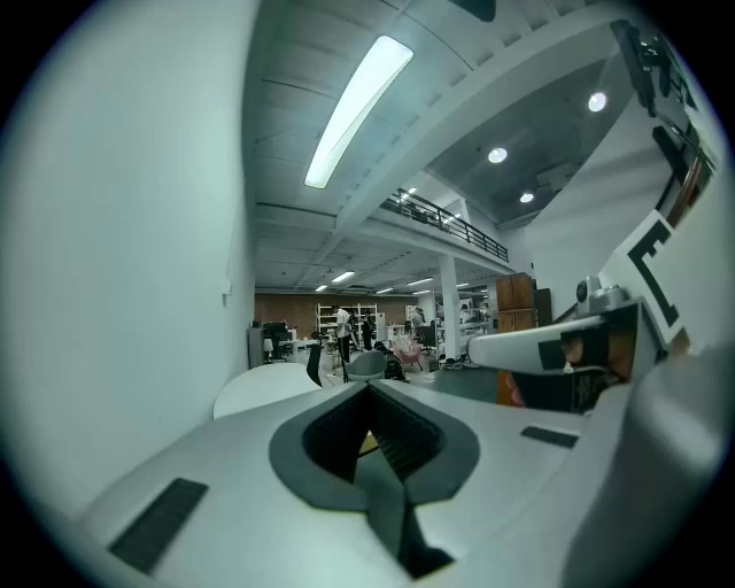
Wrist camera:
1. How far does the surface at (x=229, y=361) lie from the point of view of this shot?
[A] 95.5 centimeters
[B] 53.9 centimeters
[A] 95.5 centimeters
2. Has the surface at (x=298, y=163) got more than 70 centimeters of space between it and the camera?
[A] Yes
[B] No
[A] Yes
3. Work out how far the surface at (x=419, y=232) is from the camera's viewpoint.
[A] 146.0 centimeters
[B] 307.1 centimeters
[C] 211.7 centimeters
[B] 307.1 centimeters
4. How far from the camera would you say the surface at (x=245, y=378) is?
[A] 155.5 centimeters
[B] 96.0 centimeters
[B] 96.0 centimeters
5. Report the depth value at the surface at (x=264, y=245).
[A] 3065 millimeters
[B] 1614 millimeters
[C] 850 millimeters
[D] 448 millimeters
[A] 3065 millimeters
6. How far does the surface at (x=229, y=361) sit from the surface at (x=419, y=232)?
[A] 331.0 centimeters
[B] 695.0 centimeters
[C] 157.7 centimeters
[A] 331.0 centimeters
